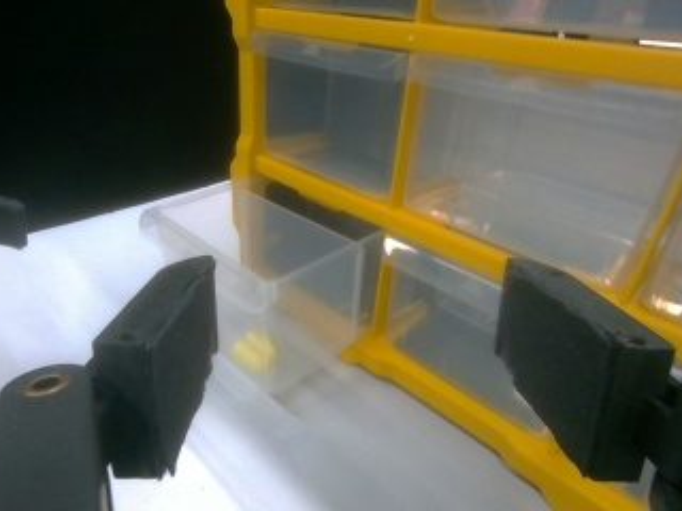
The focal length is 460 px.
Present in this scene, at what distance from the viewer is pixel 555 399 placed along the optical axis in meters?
0.08

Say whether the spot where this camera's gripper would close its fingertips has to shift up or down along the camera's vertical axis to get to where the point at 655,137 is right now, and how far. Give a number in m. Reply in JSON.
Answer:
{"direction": "up", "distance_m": 0.051}

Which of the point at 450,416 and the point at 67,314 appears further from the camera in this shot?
the point at 67,314

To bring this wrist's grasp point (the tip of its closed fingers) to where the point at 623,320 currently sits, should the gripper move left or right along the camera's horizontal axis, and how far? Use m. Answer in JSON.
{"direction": "right", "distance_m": 0.043}

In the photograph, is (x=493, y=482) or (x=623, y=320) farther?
(x=493, y=482)

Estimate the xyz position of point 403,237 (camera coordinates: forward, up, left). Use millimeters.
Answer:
(267, 10, -35)

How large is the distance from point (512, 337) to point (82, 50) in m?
0.50

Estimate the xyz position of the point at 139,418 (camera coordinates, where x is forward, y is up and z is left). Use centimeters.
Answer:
(6.1, -2.2, 2.7)

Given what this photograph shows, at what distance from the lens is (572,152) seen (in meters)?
0.20

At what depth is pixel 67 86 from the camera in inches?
17.25

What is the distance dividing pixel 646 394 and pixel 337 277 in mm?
195

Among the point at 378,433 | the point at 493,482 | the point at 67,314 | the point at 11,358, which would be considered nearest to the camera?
the point at 493,482

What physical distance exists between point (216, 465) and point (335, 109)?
217 millimetres

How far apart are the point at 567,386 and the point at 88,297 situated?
1.246ft

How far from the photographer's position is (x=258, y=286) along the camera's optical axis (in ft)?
0.72

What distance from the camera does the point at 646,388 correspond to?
0.07 metres

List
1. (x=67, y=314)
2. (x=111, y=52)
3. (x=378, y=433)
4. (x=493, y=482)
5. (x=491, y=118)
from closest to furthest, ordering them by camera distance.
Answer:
(x=491, y=118) → (x=493, y=482) → (x=378, y=433) → (x=67, y=314) → (x=111, y=52)

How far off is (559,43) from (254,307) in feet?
0.56

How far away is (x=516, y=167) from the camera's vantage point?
0.22 meters

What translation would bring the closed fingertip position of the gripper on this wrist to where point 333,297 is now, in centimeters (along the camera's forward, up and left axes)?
(15.2, -1.7, 0.7)

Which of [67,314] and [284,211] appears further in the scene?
[67,314]

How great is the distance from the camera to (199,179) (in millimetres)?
591

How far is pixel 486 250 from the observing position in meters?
0.24

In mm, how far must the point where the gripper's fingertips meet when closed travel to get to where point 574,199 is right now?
142

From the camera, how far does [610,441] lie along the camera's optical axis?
74mm

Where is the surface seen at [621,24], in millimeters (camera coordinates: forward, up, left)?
(178, 86, -104)

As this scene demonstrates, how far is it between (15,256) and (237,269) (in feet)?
1.01
